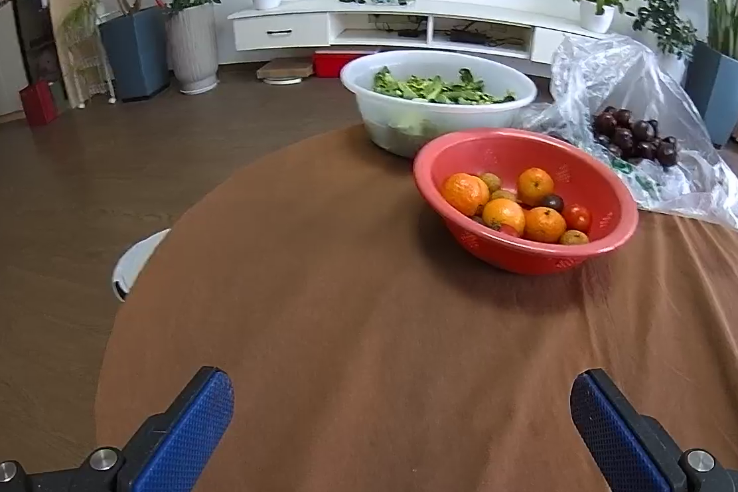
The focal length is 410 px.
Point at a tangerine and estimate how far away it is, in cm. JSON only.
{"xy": [464, 190], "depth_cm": 34.6}
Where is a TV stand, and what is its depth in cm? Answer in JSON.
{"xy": [493, 31], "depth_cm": 190.9}
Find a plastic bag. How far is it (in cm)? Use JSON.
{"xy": [611, 70], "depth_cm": 41.5}
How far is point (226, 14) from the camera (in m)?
1.90
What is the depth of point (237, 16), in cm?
171.7
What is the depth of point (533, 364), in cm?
26.3
